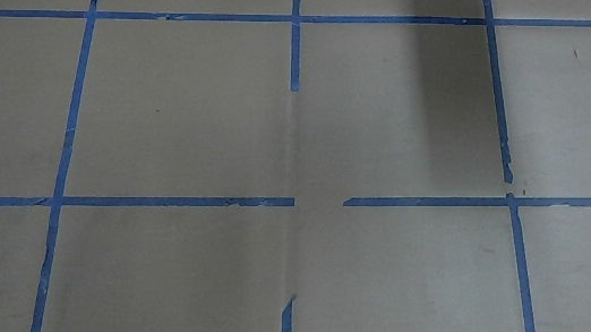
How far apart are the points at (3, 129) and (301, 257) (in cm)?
36.1
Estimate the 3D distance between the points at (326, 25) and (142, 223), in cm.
31.8
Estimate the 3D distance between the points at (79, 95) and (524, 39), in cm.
53.4
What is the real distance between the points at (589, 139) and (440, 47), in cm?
20.4
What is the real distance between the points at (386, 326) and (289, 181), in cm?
18.5
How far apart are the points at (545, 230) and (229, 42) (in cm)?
42.4
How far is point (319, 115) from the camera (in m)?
0.903
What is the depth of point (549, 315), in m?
0.804
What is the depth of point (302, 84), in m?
0.922
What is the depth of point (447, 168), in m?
0.880
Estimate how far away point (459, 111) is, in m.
0.912
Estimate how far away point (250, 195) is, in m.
0.854
